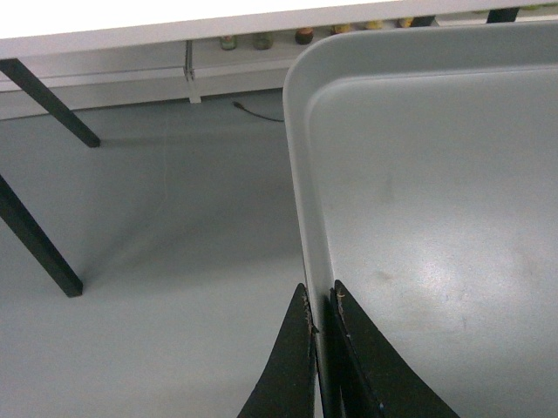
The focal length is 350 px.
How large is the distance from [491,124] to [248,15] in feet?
1.068

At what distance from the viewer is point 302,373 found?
0.066m

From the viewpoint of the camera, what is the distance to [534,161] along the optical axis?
12.8 cm

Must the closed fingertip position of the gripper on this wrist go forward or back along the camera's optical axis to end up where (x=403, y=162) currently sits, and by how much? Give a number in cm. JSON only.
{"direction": "forward", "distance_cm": 2.8}

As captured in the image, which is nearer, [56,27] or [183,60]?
[56,27]

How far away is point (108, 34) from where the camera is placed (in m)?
0.371

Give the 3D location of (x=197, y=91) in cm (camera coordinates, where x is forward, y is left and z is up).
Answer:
(131.8, 32.5, 46.7)

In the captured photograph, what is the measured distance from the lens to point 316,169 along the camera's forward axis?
124 millimetres

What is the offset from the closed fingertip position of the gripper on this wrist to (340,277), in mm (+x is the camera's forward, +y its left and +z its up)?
(6, -8, 4)

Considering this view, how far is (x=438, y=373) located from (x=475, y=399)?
0.011 m

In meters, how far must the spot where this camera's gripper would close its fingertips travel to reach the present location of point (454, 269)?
0.046

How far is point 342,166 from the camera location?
0.412ft

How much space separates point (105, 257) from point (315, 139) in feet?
3.401

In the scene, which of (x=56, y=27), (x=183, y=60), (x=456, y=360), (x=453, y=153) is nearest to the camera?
(x=456, y=360)

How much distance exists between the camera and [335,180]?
12.3 cm

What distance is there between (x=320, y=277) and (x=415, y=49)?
10.8 cm

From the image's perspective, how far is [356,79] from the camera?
144 mm

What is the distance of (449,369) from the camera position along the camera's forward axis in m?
0.095

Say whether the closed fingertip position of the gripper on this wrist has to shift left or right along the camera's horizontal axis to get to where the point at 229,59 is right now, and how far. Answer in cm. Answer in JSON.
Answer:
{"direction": "left", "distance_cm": 20.3}

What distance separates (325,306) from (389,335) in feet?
0.078

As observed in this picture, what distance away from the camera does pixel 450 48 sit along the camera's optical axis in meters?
0.145

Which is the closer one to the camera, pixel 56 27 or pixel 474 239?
pixel 474 239

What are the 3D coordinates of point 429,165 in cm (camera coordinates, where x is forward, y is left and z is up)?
(12.7, -5.3, 1.9)

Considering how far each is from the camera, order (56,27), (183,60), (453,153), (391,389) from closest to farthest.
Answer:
(391,389) < (453,153) < (56,27) < (183,60)

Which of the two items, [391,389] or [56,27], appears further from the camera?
[56,27]

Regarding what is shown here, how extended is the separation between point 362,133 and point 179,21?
1.082 feet

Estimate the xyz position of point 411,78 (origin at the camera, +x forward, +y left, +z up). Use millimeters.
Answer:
(147, -54, 58)
